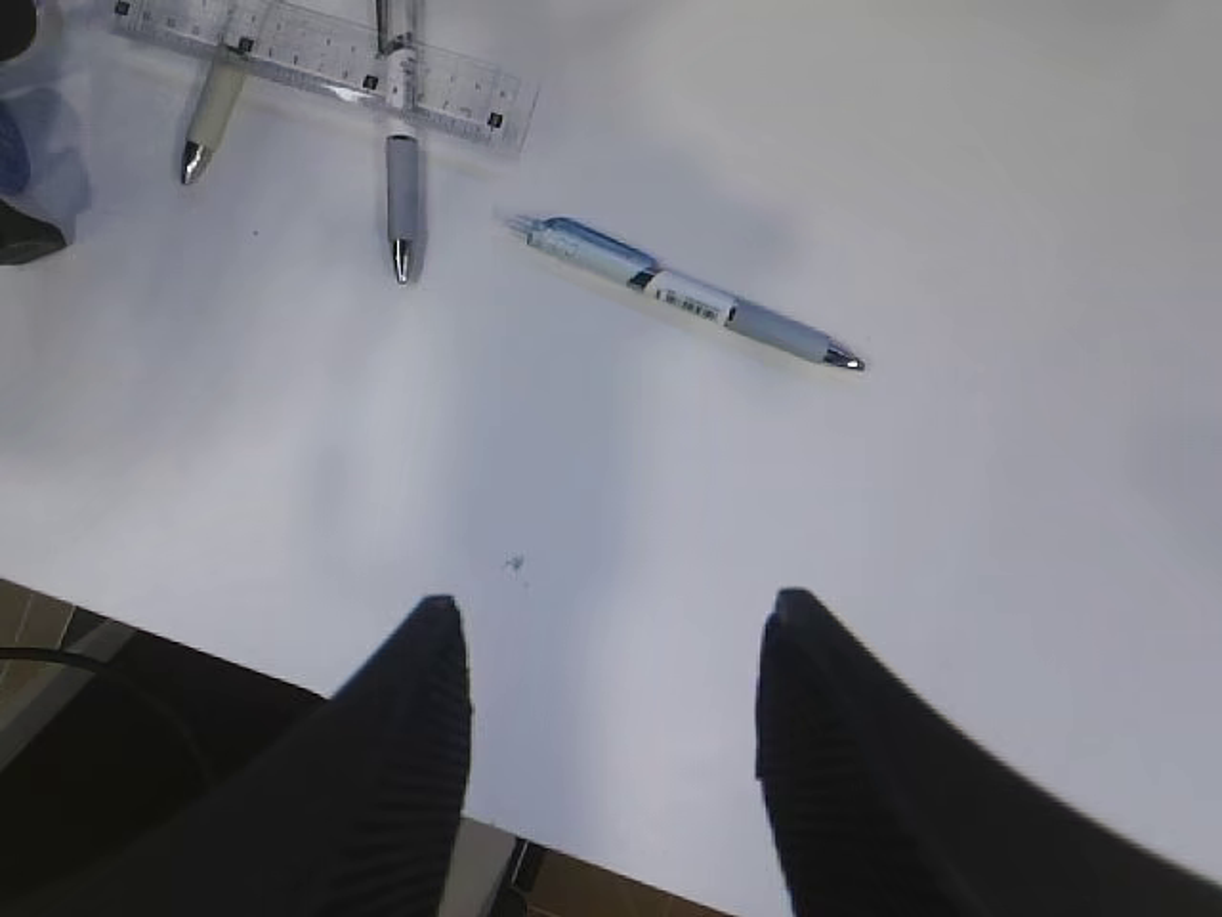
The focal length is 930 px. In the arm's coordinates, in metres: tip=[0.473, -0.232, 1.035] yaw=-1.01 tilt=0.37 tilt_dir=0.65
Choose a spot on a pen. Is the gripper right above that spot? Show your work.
Pen: pixel (562, 237)
Where the gripper would land: (617, 451)
Offset right in the picture ≈ -0.021 m
Offset up in the picture ≈ 0.082 m
Picture right, in the arm's axes = (cos(yaw), sin(yaw)) = (cos(-1.01), sin(-1.01)) = (0.532, -0.847)
Picture up, in the arm's axes = (-sin(yaw), cos(yaw)) = (0.847, 0.532)
Move = offset right × picture right + offset up × picture up = -0.021 × (0.532, -0.847) + 0.082 × (0.847, 0.532) = (0.058, 0.061) m
New position = tip + move = (0.473, -0.232) + (0.058, 0.061) = (0.531, -0.171) m
Distance to move = √(0.058² + 0.061²) = 0.084 m
Lined up (within 0.02 m)? 0.084 ≥ 0.02, so no
